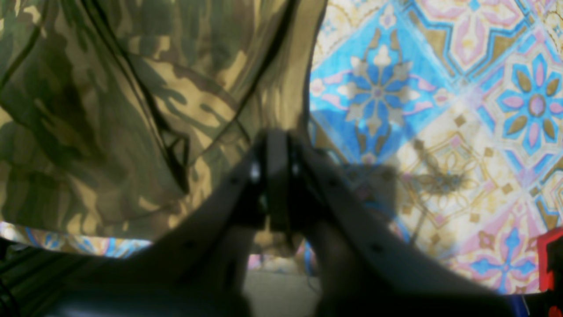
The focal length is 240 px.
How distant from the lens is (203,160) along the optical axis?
0.18 m

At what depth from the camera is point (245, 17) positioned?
16.6cm

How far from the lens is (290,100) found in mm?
174

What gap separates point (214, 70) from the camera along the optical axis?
0.563 ft

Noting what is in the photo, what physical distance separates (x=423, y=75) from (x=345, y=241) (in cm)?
17.1

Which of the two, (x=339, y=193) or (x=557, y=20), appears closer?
(x=339, y=193)

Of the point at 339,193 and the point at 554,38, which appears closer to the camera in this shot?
the point at 339,193

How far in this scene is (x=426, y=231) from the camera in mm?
194

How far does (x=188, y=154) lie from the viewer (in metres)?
0.18

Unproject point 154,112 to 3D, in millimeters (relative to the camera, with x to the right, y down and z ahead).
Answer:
(-92, -33, 173)

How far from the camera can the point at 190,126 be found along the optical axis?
17.7cm

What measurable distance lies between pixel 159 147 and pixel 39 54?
0.343ft

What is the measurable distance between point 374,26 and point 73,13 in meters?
0.21

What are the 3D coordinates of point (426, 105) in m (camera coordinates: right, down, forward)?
(0.110, -0.040, 0.183)

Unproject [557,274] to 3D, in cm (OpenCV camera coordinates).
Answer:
(22.7, 9.5, 19.3)

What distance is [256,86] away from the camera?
0.576 ft

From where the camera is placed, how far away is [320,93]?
18.4cm

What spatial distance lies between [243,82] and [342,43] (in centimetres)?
7.9

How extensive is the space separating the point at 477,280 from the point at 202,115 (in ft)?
0.84

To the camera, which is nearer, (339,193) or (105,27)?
(339,193)

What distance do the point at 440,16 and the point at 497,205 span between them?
152 mm
